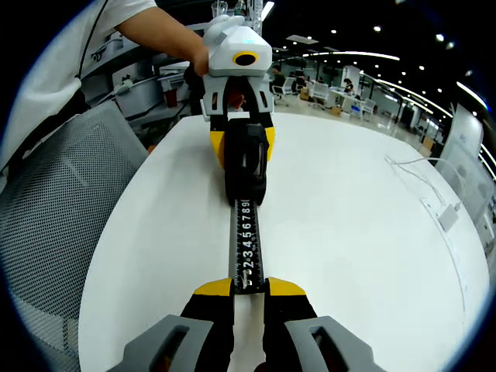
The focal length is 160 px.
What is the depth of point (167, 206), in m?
0.194
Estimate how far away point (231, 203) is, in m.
0.197
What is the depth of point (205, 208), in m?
0.195
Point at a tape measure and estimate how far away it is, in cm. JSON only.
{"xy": [249, 270], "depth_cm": 12.0}
